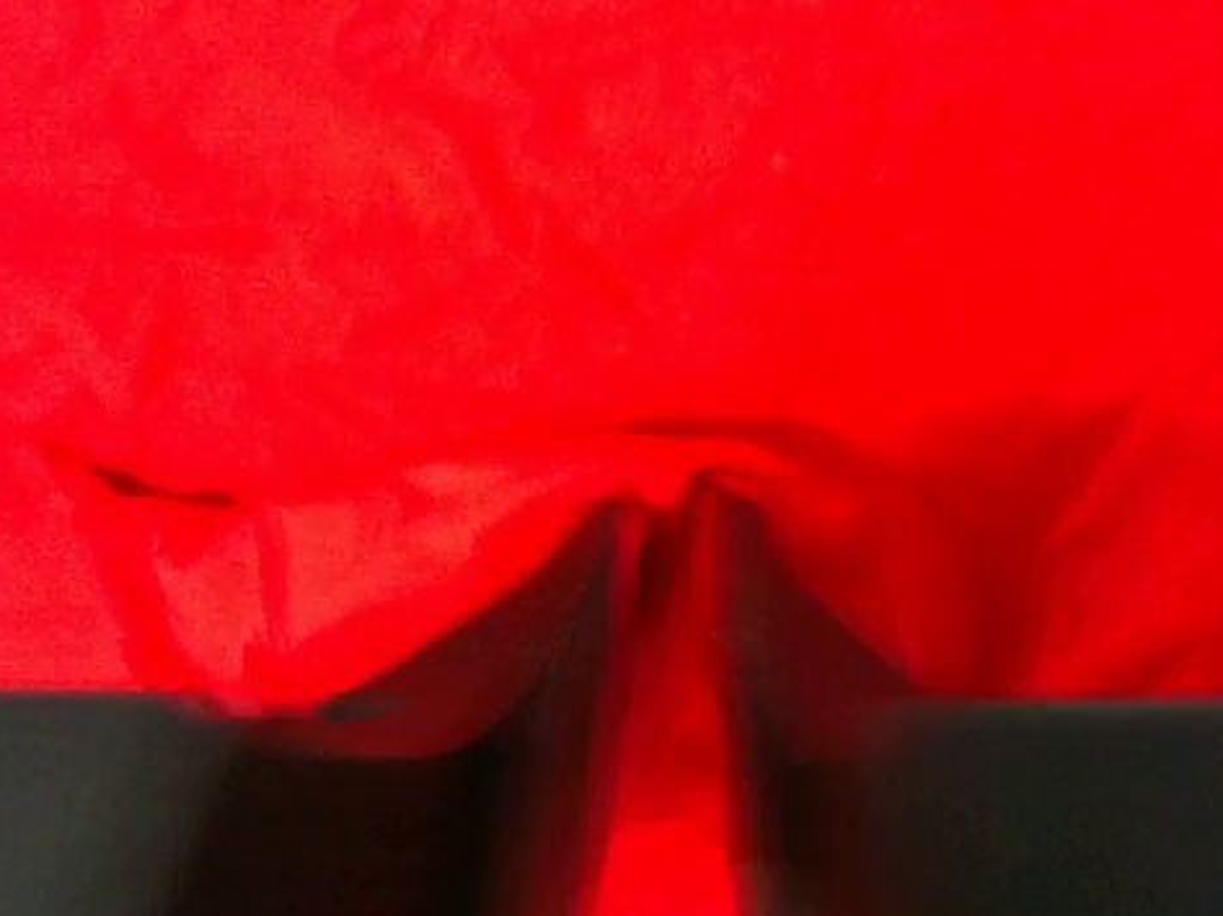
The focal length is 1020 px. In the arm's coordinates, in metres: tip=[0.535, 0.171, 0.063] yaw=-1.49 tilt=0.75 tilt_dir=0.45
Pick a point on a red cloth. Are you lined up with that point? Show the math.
Red cloth: at (851, 146)
Spot straight below the gripper: (727, 479)
Error right in the picture ≈ 0.018 m
Error up in the picture ≈ 0.055 m
Picture right, in the arm's axes = (cos(yaw), sin(yaw)) = (cos(-1.49), sin(-1.49)) = (0.081, -0.997)
Picture up, in the arm's axes = (-sin(yaw), cos(yaw)) = (0.997, 0.081)
Move = error right * picture right + error up * picture up = 0.018 * (0.081, -0.997) + 0.055 * (0.997, 0.081) = (0.056, -0.013) m
Target = tip + move = (0.535, 0.171) + (0.056, -0.013) = (0.591, 0.158) m
Distance to move = sqrt(0.056^2 + (-0.013)^2) = 0.057 m
Lined up (within 0.02 m)? 0.057 >= 0.02, so no
